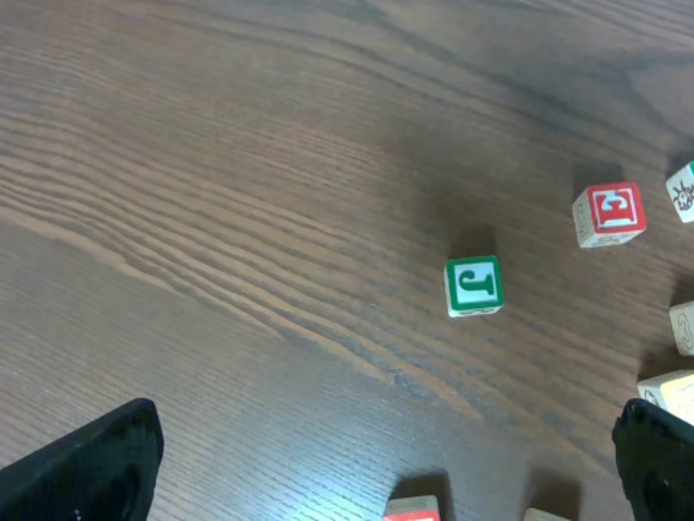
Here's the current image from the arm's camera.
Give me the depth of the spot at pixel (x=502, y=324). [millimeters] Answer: 286
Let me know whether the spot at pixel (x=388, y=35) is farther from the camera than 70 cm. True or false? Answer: false
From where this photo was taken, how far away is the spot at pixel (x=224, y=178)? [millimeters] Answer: 340
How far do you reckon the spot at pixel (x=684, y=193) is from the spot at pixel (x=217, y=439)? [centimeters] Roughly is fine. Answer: 33
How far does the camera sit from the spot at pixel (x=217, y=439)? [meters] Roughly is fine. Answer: 0.30
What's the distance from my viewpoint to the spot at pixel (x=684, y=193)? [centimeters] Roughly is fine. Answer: 27
